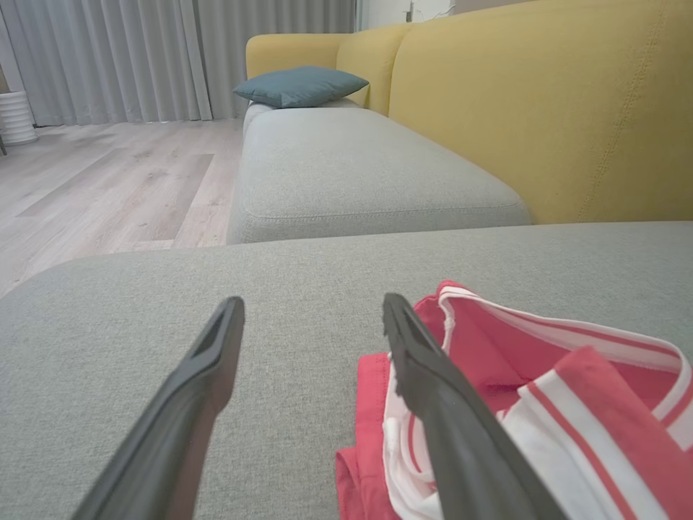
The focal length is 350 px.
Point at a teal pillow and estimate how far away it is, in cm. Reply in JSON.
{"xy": [300, 87], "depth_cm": 153.3}
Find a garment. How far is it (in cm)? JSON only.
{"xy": [644, 446], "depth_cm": 11.7}
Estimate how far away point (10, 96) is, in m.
2.46
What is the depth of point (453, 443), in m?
0.07
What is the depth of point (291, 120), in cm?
119.2
